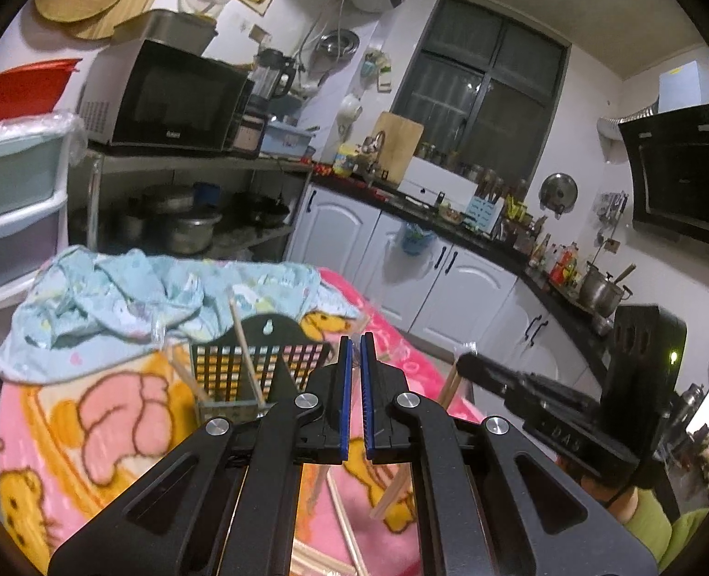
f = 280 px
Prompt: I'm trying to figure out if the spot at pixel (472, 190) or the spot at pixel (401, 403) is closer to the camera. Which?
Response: The spot at pixel (401, 403)

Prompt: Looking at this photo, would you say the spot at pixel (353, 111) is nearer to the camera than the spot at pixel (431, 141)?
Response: Yes

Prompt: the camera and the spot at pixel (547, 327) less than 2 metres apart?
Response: Yes

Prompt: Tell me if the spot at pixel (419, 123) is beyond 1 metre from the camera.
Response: Yes

